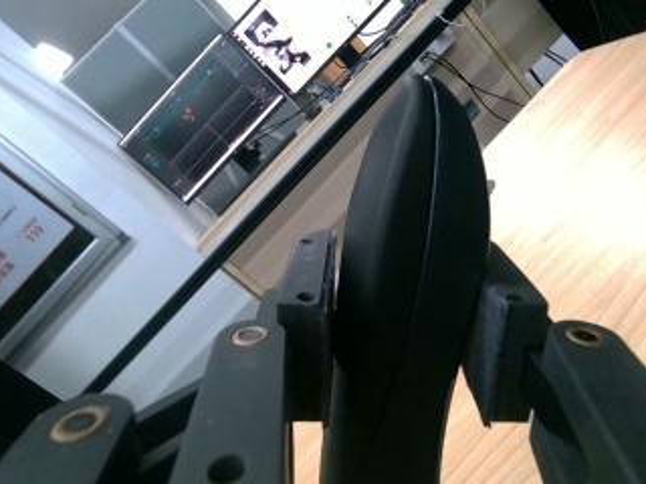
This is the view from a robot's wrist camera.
Of pixel (396, 180) and pixel (223, 126), the shallower in depth is pixel (396, 180).
Looking at pixel (206, 53) and pixel (507, 111), what sits nearer the lens is pixel (507, 111).
The distance from pixel (507, 111) to pixel (223, 126) is 1.11m.
